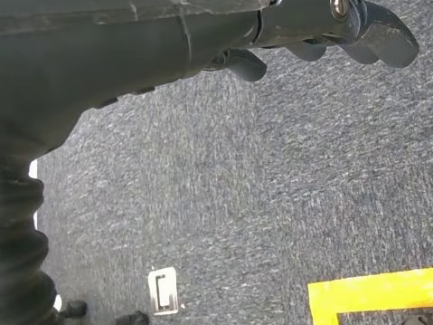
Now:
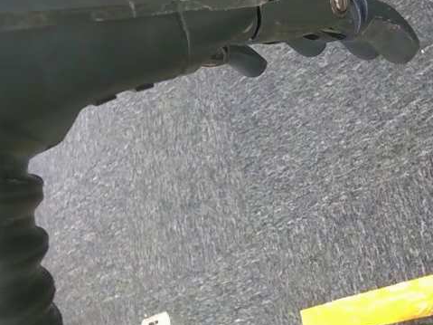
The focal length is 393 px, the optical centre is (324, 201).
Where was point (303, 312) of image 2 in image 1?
[310, 286]
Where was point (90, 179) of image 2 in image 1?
[106, 126]
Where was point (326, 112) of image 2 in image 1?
[356, 84]
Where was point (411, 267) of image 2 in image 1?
[427, 255]
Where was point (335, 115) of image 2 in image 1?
[365, 88]
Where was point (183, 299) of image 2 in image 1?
[190, 257]
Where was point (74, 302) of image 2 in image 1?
[84, 246]
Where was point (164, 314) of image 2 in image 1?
[172, 269]
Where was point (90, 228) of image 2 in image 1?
[103, 175]
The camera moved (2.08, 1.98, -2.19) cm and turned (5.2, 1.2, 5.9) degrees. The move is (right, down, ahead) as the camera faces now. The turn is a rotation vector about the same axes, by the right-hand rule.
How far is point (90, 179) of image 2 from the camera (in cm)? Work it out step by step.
Same point in image 1: (106, 126)
Lens distortion: small
Without the rotation = (106, 126) rotated by (-5.2, -1.2, -5.9) degrees = (93, 185)
Parallax in y = 185 - 179 = 6 px, too small to triangulate
Depth by eye: about 138.3 cm
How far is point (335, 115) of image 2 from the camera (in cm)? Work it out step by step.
Same point in image 1: (365, 88)
Lens distortion: small
Without the rotation = (365, 88) rotated by (-5.2, -1.2, -5.9) degrees = (346, 123)
Parallax in x = 346 - 335 = 11 px
Pixels from centre = 346 - 324 = 22 px
Depth = (focal length * move right - pixels from centre * move ahead) / parallax = (393 * 2.08 - 22 * (-2.19)) / 11 = (817.44 - (-48.18)) / 11 = 865.62 / 11 = 78.7 cm
